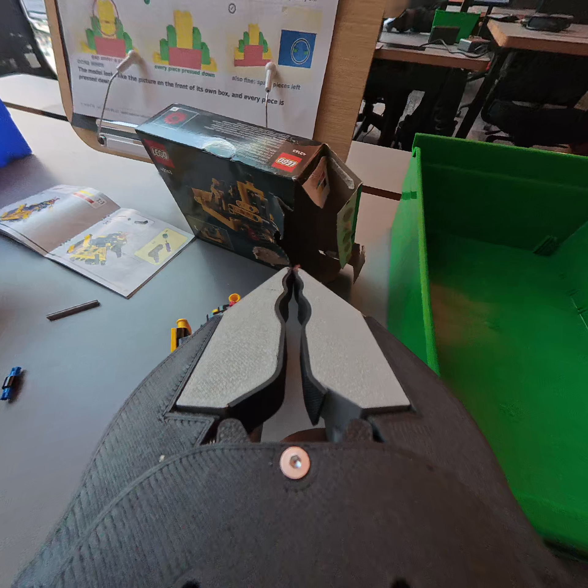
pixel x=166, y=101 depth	25.9 cm
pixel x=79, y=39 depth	25.7 cm
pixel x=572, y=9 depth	131.1 cm
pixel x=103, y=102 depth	27.4 cm
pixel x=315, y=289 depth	11.3 cm
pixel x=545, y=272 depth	27.7 cm
